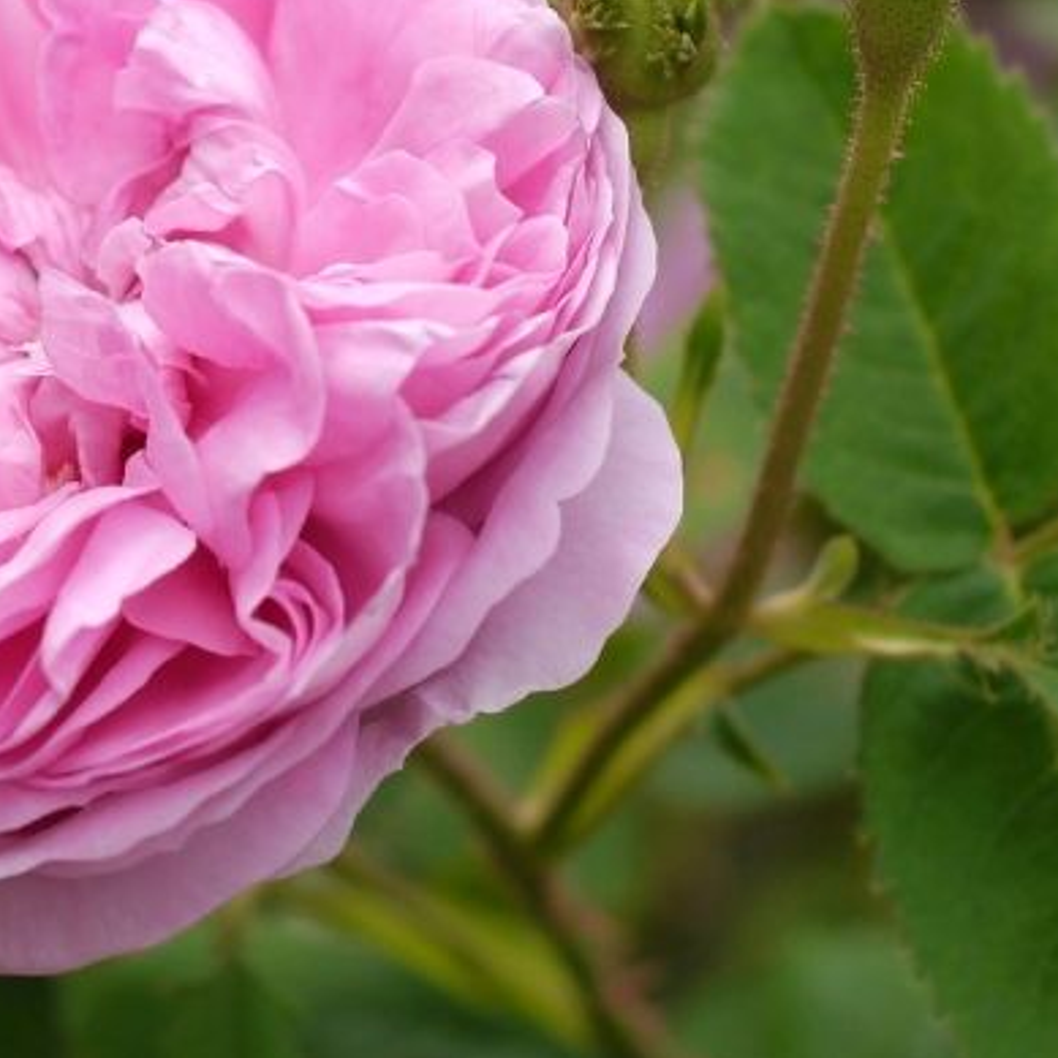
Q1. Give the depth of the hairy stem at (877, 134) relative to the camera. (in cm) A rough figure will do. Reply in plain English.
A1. The depth of the hairy stem at (877, 134) is 25 centimetres.

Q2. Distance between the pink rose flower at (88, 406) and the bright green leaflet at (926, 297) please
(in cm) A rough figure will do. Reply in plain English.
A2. The distance from the pink rose flower at (88, 406) to the bright green leaflet at (926, 297) is 7 centimetres.

